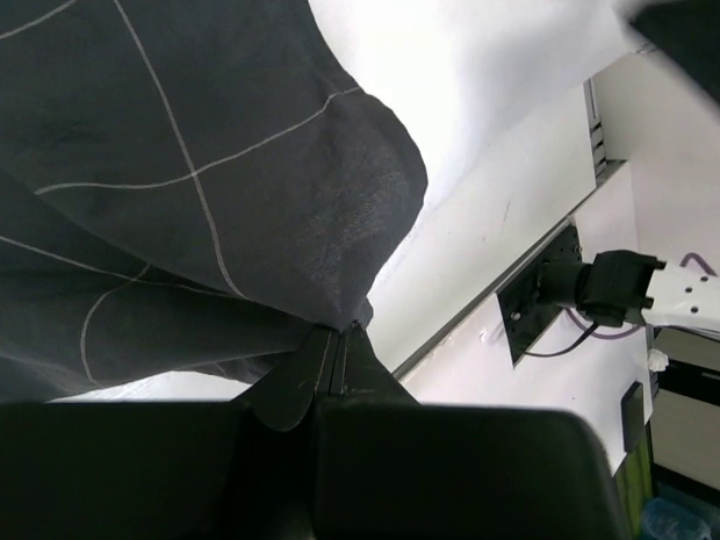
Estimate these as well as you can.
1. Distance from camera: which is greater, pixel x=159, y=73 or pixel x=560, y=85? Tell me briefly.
Pixel x=560, y=85, by depth.
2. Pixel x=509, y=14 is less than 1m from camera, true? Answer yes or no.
Yes.
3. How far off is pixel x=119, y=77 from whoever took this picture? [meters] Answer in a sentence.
I'd say 0.189m.
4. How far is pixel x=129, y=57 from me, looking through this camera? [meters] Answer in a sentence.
It's 0.189m away.
